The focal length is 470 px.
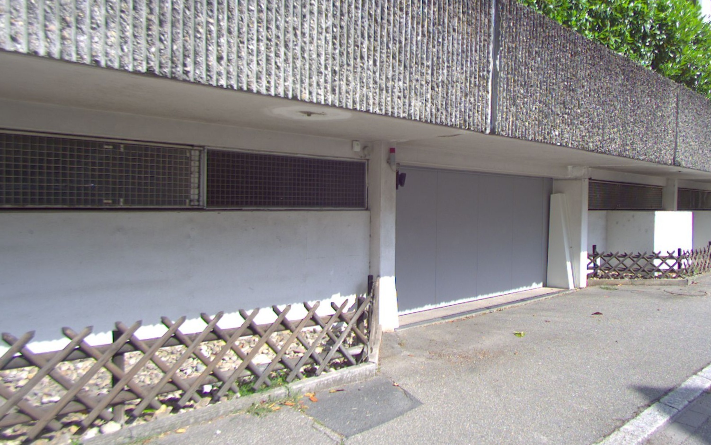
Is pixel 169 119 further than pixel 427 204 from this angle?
No

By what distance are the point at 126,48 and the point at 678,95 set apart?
8.20 m

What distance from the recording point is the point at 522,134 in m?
4.75

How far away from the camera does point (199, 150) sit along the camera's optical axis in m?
4.64

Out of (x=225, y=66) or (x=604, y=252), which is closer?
(x=225, y=66)

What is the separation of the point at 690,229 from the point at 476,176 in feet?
20.0

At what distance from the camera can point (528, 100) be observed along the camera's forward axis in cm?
475

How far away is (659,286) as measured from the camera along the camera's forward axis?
8.28 meters

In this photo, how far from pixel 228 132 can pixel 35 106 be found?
5.00ft

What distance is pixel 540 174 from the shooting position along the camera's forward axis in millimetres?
8677

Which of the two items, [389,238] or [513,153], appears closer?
[389,238]

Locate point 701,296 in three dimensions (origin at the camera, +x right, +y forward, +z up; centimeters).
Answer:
(566, 734, -116)

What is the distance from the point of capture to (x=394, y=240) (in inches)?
227

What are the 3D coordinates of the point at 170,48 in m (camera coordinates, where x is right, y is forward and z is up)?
(-1.02, 2.65, 0.93)

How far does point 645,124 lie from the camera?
6539 mm

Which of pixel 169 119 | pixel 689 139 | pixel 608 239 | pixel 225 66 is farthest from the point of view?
pixel 608 239

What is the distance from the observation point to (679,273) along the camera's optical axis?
878cm

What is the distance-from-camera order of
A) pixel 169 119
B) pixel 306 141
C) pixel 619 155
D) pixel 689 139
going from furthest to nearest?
pixel 689 139 → pixel 619 155 → pixel 306 141 → pixel 169 119

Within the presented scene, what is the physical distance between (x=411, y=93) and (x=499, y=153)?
374 centimetres

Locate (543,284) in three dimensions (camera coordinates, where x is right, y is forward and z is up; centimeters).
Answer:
(368, 896, -115)

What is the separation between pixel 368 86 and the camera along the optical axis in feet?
11.5

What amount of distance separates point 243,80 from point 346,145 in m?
2.71

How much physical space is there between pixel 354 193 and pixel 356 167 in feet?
1.05
